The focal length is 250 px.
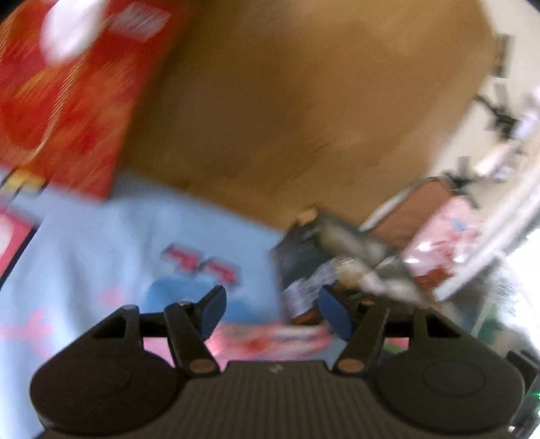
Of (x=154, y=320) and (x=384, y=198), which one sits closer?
(x=154, y=320)

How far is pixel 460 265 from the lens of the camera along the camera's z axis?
1.491 ft

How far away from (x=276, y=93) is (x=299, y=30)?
83 mm

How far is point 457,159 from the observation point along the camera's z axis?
1.266 feet

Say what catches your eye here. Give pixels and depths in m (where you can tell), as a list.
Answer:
- pink bag (442, 243): 0.398 m
- dark snack box (303, 257): 0.262 m
- wooden table (303, 101): 0.275 m
- light blue snack bag (135, 243): 0.200 m
- red snack box (67, 95)

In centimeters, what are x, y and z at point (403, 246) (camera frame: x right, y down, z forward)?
(27.0, 2.8, 48.6)

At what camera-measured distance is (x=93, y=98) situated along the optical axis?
0.130 meters

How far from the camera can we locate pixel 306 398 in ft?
0.156

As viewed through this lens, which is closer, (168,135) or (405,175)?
(168,135)

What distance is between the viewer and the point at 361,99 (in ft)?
0.911

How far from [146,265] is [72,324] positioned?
3.35 inches

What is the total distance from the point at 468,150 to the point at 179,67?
0.515m

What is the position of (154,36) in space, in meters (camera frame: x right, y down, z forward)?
(-0.083, -0.134, 0.118)

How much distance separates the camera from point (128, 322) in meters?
0.075

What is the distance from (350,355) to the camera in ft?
0.208

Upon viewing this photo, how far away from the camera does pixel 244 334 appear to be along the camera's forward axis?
0.597ft

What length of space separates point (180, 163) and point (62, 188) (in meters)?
0.157

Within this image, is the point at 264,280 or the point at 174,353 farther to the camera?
the point at 264,280
